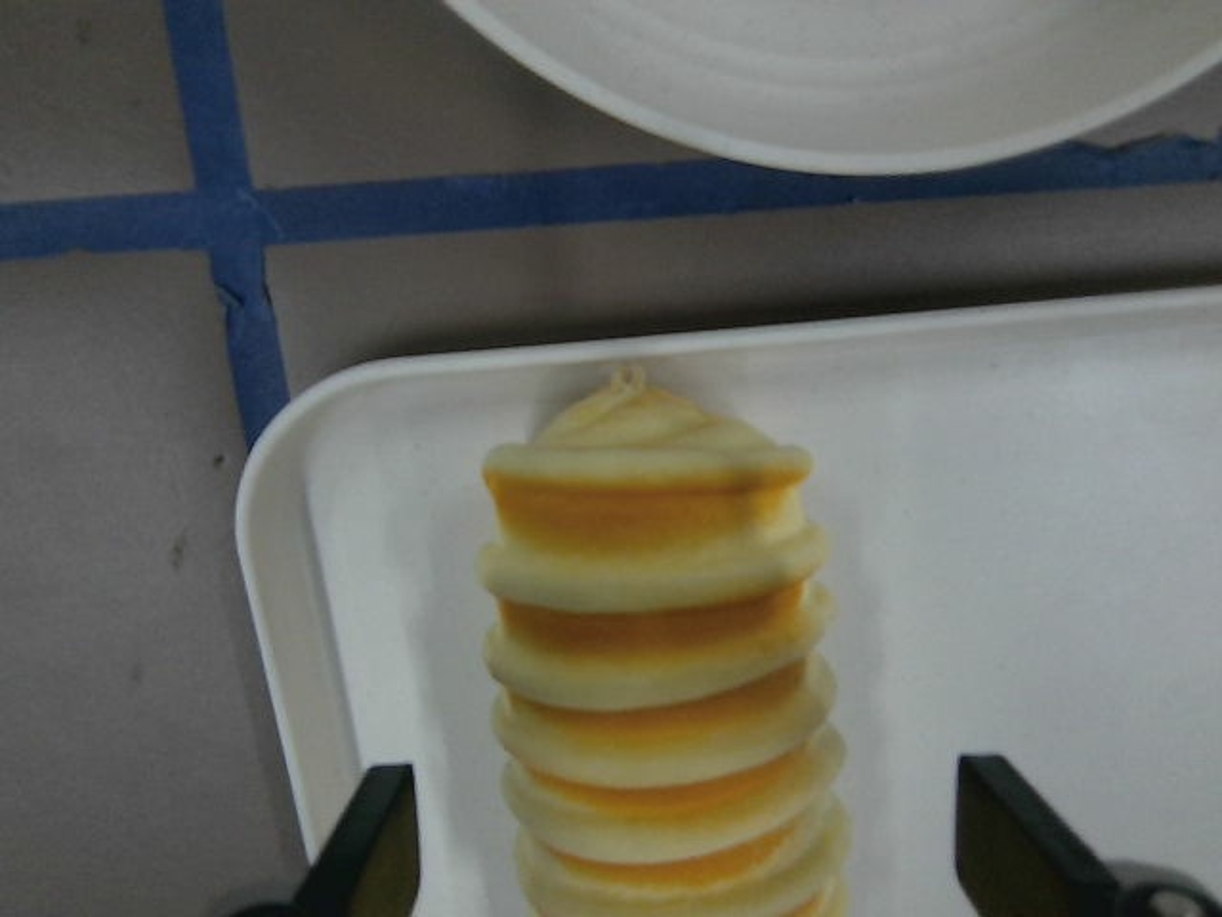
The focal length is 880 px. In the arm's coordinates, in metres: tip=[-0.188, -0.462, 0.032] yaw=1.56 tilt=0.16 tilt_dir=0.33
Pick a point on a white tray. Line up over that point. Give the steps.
White tray: at (1016, 491)
Going straight down, the gripper lands at: (682, 784)
Offset right in the image ~ 0.075 m
Offset up in the image ~ 0.044 m
Image right, in the arm's axes = (cos(yaw), sin(yaw)) = (cos(1.56), sin(1.56)) = (0.011, 1.000)
Image up, in the arm's axes = (-sin(yaw), cos(yaw)) = (-1.000, 0.011)
Move = offset right * image right + offset up * image up = 0.075 * (0.011, 1.000) + 0.044 * (-1.000, 0.011) = (-0.043, 0.075) m
Target = tip + move = (-0.188, -0.462) + (-0.043, 0.075) = (-0.231, -0.387) m
Length of the move = sqrt((-0.043)**2 + 0.075**2) = 0.086 m
Lined up already (within 0.02 m)? 0.086 >= 0.02, so no
